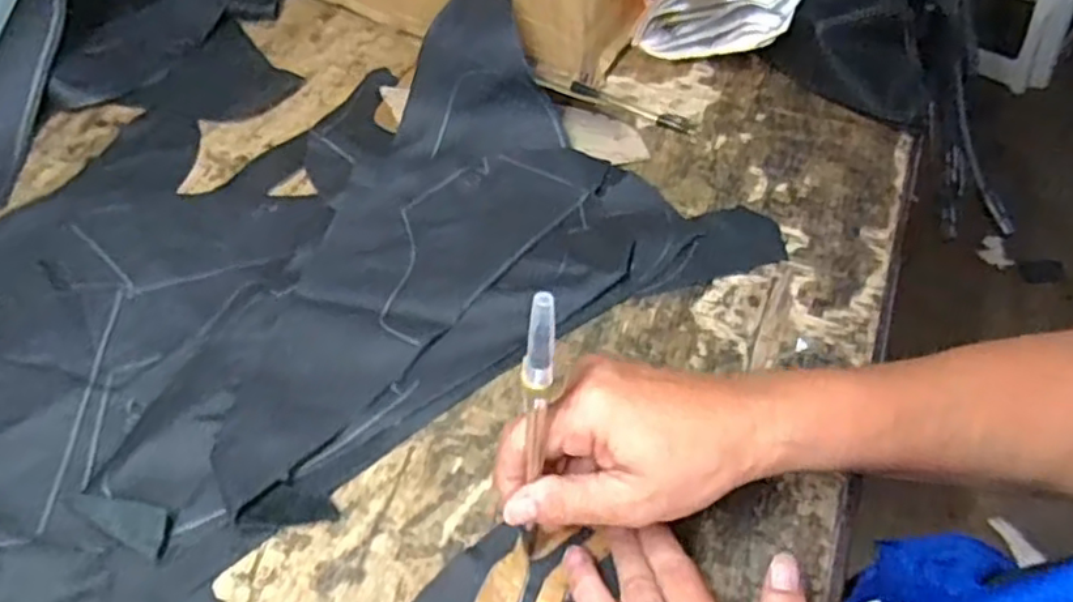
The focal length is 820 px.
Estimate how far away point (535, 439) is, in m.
0.330
